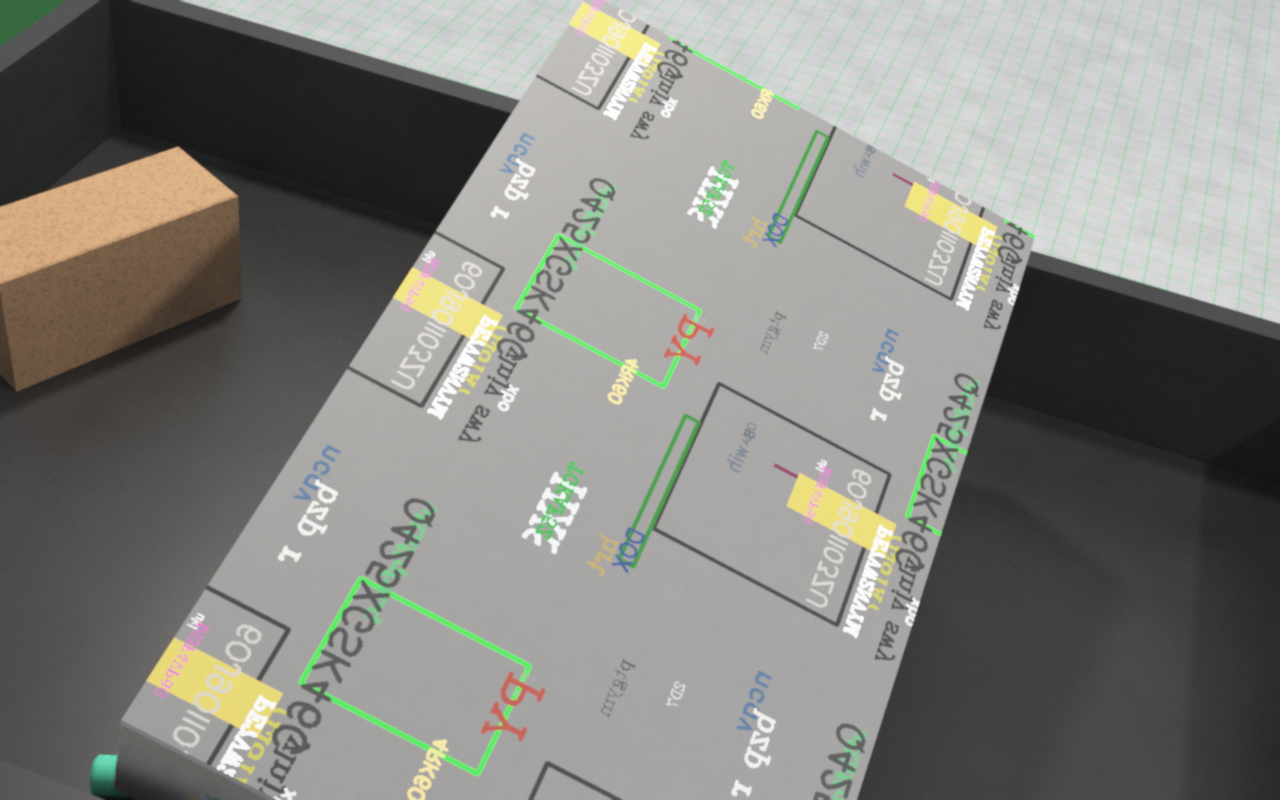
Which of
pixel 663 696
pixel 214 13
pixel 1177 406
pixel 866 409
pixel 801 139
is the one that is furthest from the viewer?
pixel 214 13

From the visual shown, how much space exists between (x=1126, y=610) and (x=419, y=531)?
0.310 metres

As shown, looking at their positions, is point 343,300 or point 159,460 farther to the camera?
point 343,300

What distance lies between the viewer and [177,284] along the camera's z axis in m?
0.661

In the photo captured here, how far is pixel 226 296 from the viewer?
0.686 m

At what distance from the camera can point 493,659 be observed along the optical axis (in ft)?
1.447

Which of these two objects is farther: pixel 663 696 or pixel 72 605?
pixel 72 605

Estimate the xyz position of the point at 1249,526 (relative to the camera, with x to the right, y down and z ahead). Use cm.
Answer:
(25.8, 5.4, 67.1)

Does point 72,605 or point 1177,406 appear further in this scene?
point 1177,406

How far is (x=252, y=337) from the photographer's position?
0.676 m

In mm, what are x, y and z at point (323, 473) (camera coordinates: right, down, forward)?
(-91, 21, 453)

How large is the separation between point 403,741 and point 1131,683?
0.995ft

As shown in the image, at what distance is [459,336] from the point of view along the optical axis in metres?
0.491

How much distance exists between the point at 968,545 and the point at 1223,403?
13.6cm

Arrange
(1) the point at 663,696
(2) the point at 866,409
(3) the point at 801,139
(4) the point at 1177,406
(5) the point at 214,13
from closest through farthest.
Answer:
(1) the point at 663,696 → (2) the point at 866,409 → (3) the point at 801,139 → (4) the point at 1177,406 → (5) the point at 214,13

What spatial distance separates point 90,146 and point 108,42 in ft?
0.165

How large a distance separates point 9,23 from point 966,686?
1251 mm

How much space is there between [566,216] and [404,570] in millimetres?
143

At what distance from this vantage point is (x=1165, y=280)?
1.945m

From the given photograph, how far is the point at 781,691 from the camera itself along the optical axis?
0.464m

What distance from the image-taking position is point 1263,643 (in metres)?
0.621

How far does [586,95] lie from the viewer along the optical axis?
558mm

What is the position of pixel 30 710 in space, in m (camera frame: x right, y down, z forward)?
(-0.201, 0.102, 0.521)
